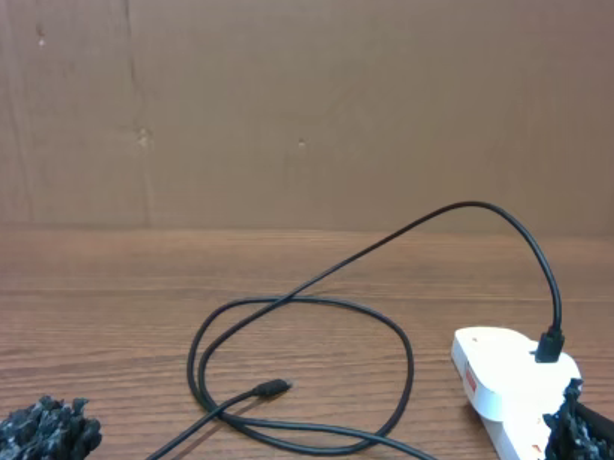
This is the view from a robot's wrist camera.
State the distance between the gripper fingertips and the white adapter block at (513, 386). Report lengths in centimetres. Just the number.
=> 24.2
